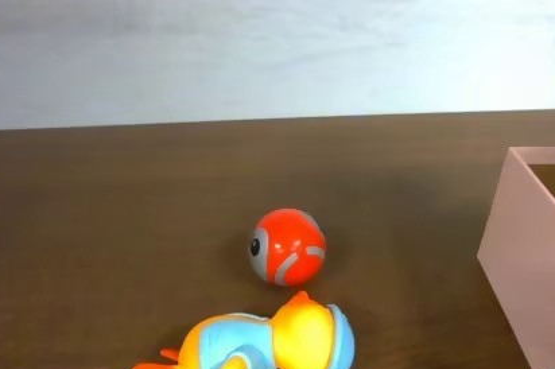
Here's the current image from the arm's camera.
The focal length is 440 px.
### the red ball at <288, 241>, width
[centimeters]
5.5 cm

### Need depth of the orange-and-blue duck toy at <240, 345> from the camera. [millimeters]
237 mm

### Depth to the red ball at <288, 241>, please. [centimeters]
31.0 cm

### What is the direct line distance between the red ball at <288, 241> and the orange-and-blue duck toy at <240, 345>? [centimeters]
9.5 cm

